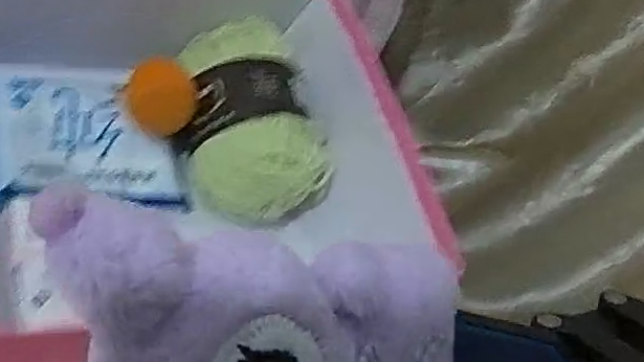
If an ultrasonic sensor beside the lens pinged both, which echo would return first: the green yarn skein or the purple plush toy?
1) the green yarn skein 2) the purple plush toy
2
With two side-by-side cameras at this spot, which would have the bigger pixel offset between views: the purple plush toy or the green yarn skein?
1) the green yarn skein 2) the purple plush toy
2
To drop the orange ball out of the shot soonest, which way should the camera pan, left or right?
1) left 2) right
2
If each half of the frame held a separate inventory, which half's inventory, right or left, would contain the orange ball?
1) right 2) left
2
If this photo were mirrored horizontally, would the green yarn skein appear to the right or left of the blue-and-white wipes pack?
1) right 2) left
2
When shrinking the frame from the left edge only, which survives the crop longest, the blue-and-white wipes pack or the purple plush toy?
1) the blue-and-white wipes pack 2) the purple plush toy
2
